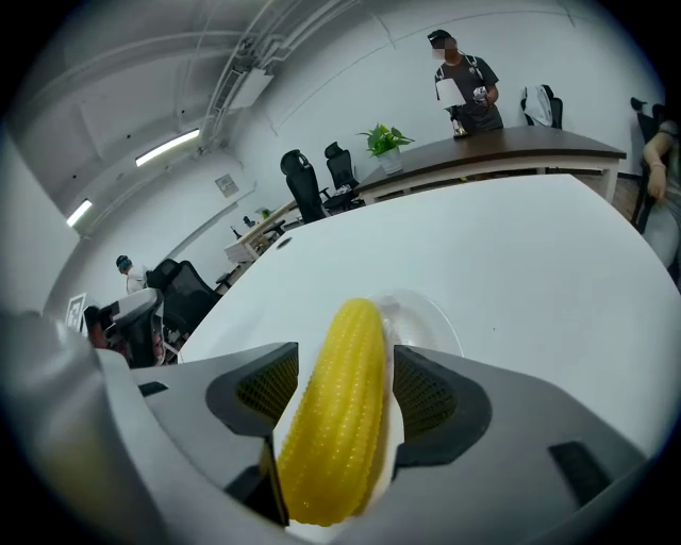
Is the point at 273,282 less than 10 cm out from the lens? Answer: nope
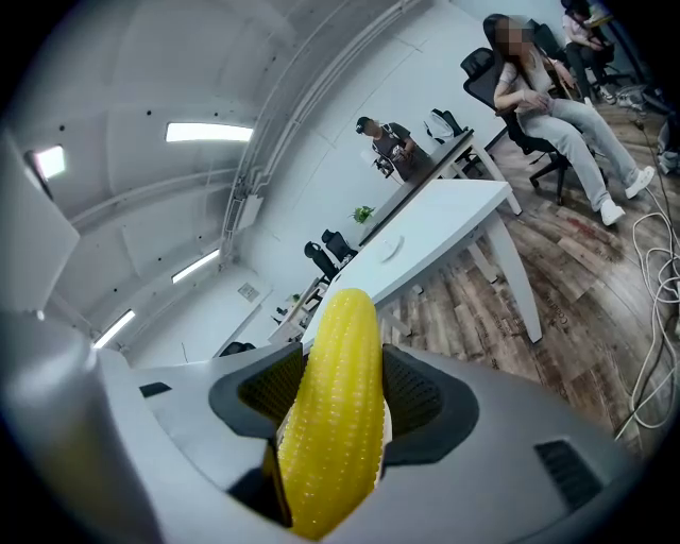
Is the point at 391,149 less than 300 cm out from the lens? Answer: yep
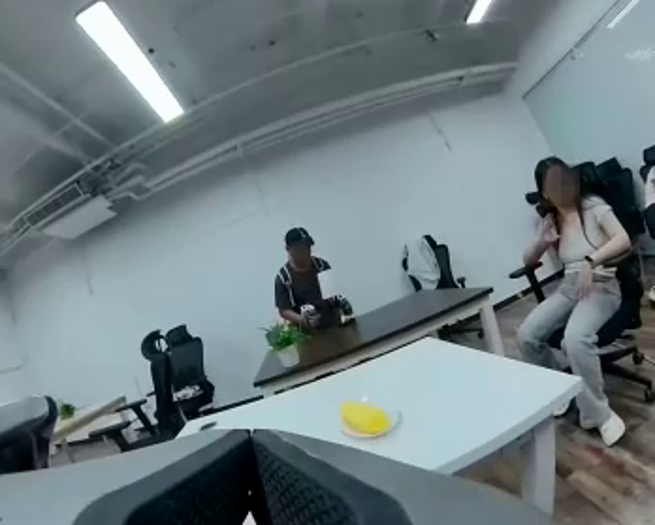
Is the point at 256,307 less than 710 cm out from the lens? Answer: yep
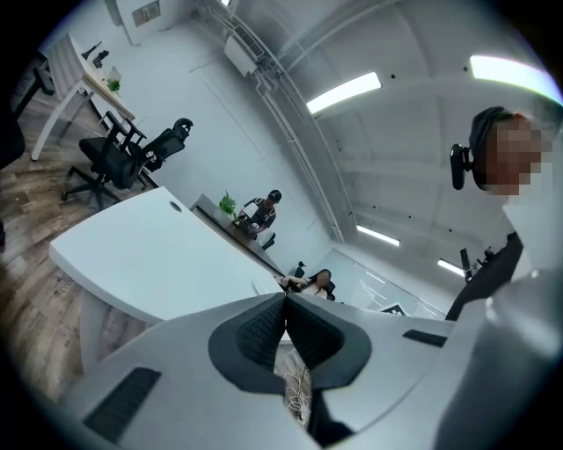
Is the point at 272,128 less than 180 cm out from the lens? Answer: nope
